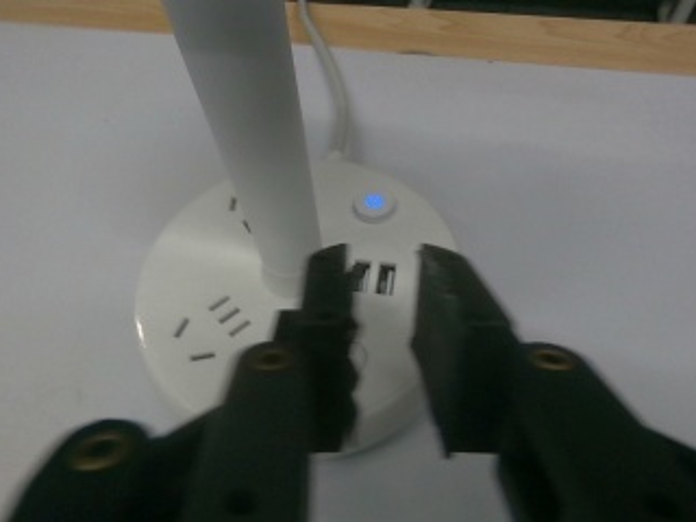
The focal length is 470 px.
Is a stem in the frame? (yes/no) yes
